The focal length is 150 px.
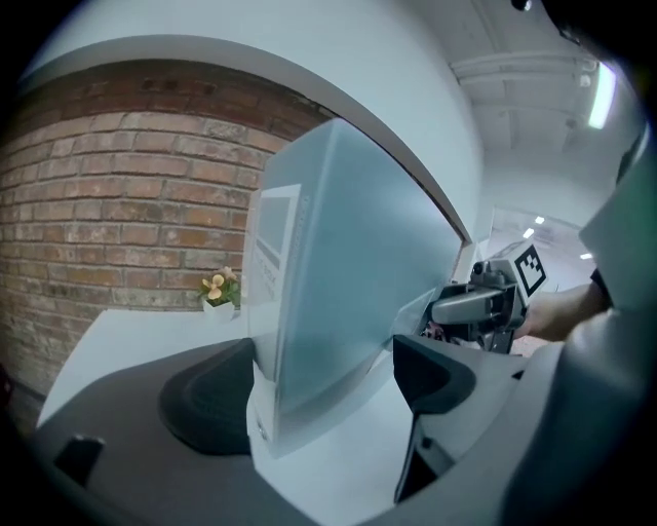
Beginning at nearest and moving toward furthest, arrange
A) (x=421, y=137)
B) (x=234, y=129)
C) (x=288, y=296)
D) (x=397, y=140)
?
(x=288, y=296), (x=234, y=129), (x=397, y=140), (x=421, y=137)

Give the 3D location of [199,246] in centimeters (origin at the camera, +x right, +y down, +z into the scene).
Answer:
(-33.1, -4.6, 34.5)

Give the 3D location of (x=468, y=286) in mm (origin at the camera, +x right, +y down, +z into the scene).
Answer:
(228, 36, 193)

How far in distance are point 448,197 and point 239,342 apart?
3.887ft

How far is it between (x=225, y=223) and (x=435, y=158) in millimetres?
952

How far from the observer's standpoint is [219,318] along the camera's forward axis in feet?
1.152

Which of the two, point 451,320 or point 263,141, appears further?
point 263,141

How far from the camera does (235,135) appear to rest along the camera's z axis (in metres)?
0.306

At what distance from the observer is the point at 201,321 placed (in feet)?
1.146

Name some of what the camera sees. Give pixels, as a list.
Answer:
- blue box (338, 276)

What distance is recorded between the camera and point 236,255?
0.408m

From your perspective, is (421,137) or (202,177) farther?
(421,137)

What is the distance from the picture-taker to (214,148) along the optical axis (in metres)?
0.291

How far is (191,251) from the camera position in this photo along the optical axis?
13.21 inches

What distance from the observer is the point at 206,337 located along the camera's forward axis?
11.99 inches

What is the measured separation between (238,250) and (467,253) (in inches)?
112.27

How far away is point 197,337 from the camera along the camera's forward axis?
0.293 m

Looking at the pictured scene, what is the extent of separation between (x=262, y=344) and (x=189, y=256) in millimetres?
429
